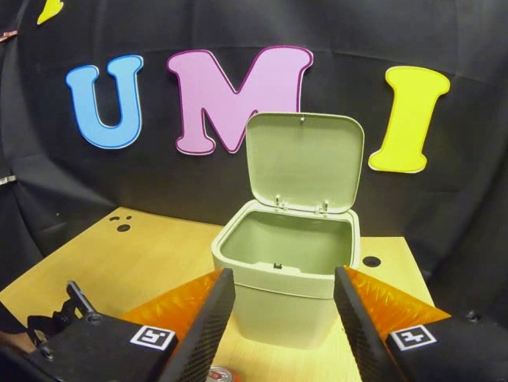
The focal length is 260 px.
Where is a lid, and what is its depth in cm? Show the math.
Location: (302, 145)
Edge pixels: (247, 157), (360, 166)
Apparent size = √((360 - 247)² + (166 - 157)²) = 113 px
Physical size ≈ 18.7 cm
Depth = focal length · physical size / apparent size = 260 · 18.7 / 113 = 43.0 cm
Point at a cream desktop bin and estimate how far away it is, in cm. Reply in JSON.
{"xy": [285, 242], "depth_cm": 49.9}
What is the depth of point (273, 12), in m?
0.46
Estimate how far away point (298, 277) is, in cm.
26.2
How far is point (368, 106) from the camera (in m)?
0.53
